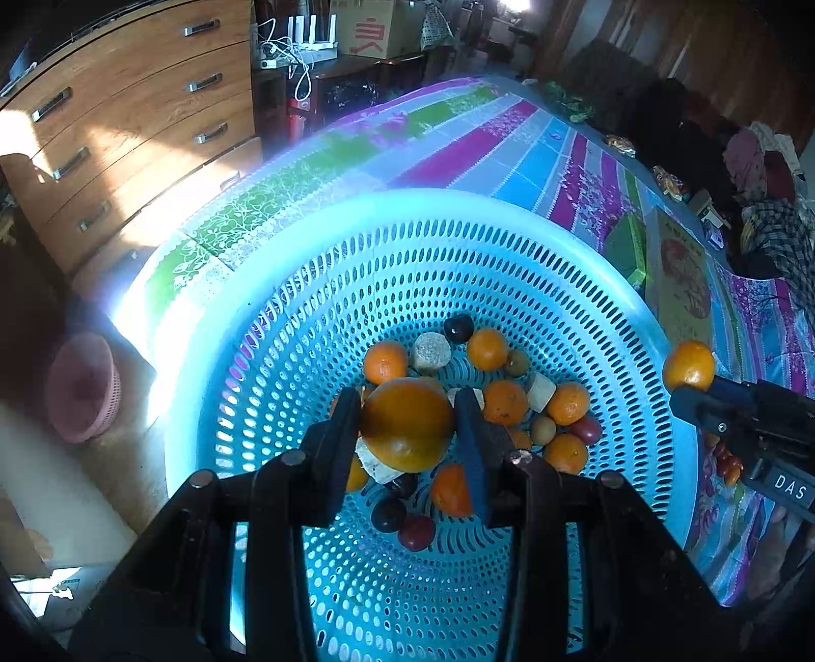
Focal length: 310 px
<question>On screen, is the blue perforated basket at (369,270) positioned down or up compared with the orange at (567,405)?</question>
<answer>up</answer>
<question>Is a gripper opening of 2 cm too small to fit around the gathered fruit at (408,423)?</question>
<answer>Yes</answer>
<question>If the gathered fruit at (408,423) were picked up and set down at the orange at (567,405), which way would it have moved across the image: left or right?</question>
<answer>right</answer>
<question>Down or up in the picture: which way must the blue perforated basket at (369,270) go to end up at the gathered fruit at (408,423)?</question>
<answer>down</answer>
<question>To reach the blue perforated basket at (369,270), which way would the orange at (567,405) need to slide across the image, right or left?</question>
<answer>left</answer>
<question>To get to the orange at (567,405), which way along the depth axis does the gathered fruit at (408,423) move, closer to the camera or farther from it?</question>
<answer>farther</answer>
